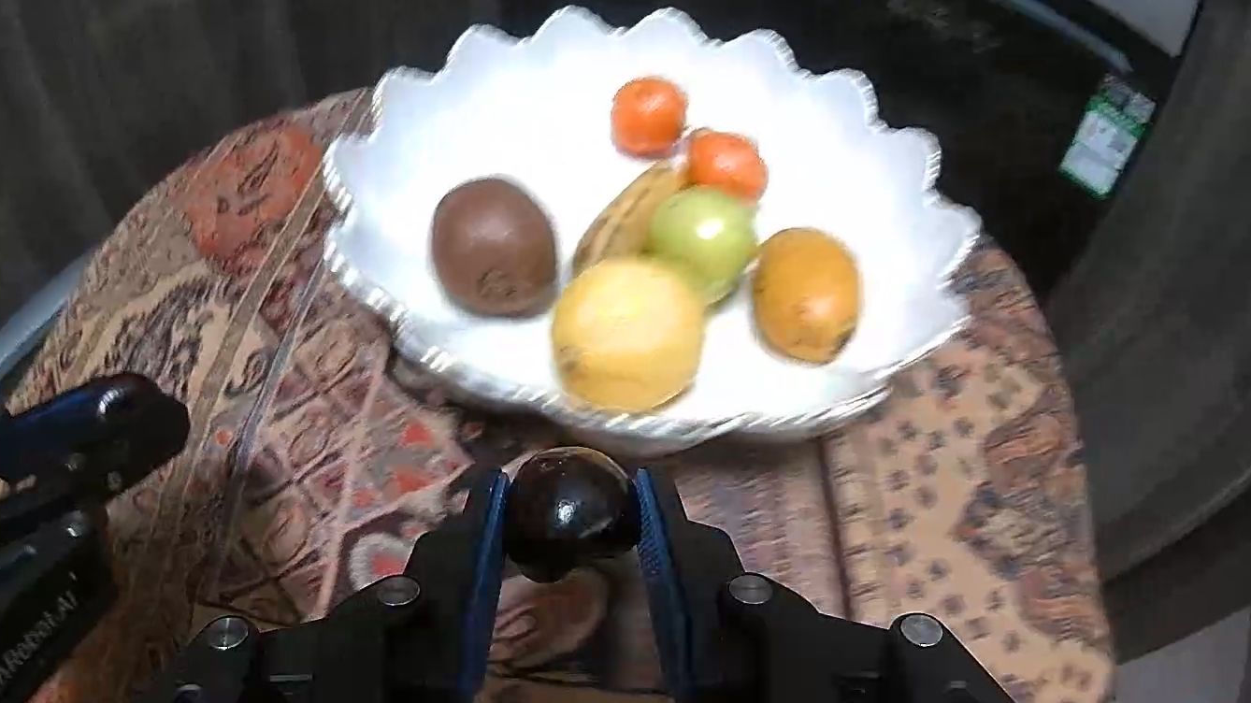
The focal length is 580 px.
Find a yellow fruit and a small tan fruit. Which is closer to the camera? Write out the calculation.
Yellow fruit: at (632, 321), depth ~ 18.3 cm
Small tan fruit: at (621, 232), depth ~ 24.6 cm
Compare the depths: 18.3 < 24.6
Closer: yellow fruit
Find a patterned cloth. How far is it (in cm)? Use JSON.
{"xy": [320, 460], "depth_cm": 21.2}
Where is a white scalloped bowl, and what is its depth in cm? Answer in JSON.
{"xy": [523, 109], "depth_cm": 31.5}
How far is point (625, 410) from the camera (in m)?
0.192
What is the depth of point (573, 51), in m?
0.322
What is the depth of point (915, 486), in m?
0.202
